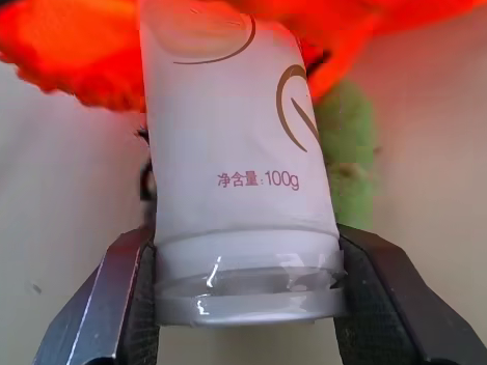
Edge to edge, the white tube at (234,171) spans 38 millimetres.
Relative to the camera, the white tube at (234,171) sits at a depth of 81 millimetres.
